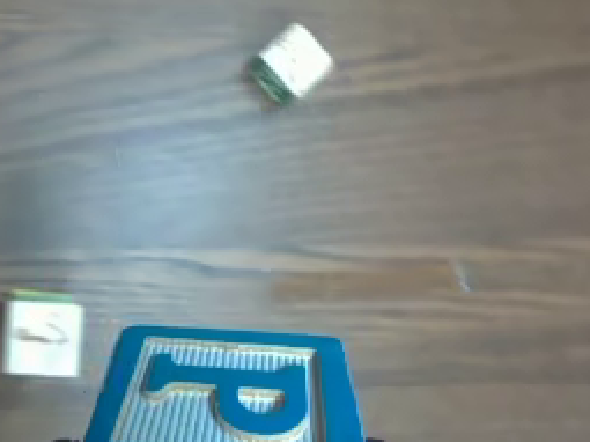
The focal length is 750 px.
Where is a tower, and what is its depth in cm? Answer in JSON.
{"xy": [42, 336], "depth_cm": 31.2}
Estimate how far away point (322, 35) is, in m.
0.452
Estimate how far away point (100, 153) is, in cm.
41.7
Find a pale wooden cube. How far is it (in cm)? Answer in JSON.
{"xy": [220, 410], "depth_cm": 8.5}
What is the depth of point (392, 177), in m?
0.453
